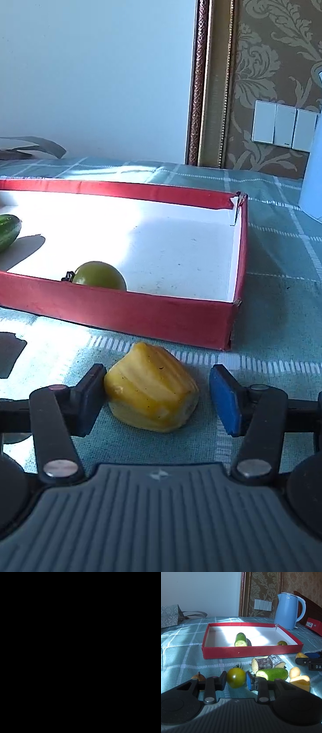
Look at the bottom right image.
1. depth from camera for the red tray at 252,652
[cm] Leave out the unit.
22.6
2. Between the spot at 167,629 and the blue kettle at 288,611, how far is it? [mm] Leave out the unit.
700
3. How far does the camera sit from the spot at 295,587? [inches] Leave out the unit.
28.8
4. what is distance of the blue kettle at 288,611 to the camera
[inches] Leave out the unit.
18.8
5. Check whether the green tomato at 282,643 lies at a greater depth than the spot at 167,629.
No.
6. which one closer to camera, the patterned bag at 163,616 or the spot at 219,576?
patterned bag at 163,616
